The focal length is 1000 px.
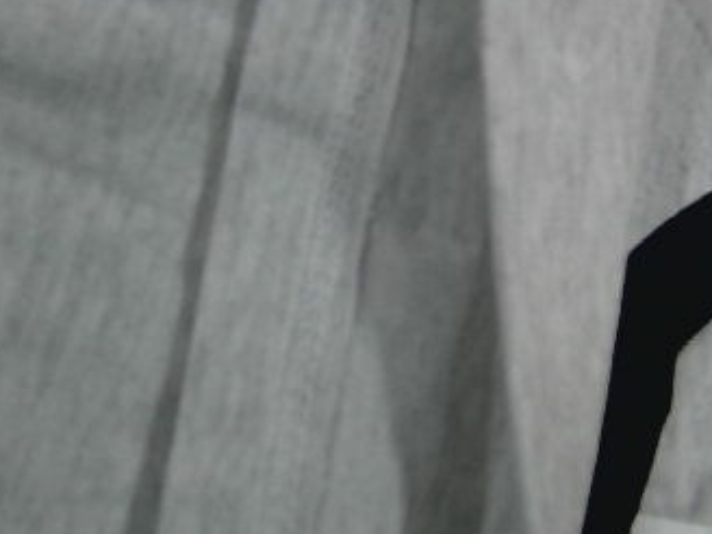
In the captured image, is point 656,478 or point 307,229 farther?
point 656,478

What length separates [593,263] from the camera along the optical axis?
15.9 cm

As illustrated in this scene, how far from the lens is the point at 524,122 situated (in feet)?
0.506

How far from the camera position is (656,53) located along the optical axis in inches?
6.68

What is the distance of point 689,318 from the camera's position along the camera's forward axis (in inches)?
6.75

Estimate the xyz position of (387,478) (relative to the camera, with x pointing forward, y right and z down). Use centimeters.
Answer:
(15.1, 0.5, 3.2)

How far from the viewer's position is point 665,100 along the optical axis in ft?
0.558

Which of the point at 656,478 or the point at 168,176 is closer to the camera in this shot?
the point at 168,176

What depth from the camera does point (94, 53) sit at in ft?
0.467

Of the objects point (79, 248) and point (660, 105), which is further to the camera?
point (660, 105)

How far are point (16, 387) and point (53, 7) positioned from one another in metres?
0.053

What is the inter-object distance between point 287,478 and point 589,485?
0.167 ft

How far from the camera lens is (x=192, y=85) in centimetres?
14.7

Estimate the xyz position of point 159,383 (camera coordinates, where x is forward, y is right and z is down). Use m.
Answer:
(0.143, -0.028, 0.017)

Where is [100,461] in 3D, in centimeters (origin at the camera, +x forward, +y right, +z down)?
(14.0, -3.6, 2.7)

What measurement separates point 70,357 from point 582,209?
3.18 inches

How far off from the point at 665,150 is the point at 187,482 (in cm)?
9.5

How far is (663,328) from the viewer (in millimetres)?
170

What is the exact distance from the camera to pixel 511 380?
0.505 feet

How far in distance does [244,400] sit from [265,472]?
0.035 feet

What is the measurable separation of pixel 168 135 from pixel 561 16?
0.209ft
